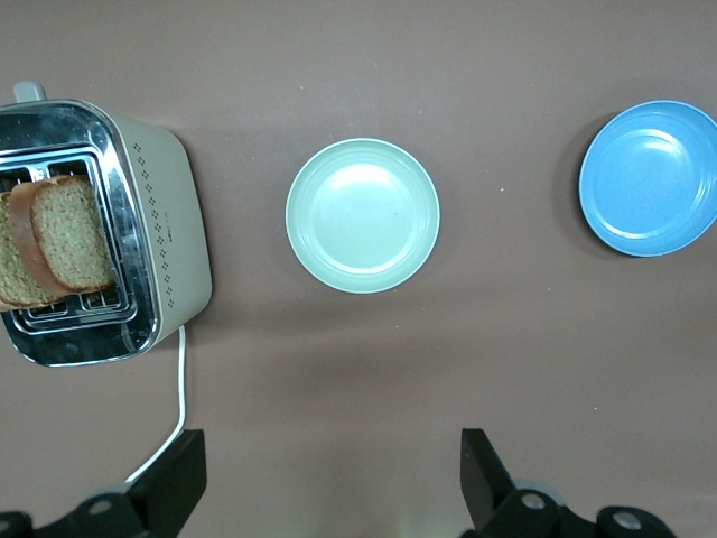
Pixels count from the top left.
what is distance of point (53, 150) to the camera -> 15.3 in
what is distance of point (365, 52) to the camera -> 21.5 in
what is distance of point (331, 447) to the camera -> 25.3 in
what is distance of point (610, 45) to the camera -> 21.6 in
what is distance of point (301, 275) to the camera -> 23.5 in
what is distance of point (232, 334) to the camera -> 24.0 in
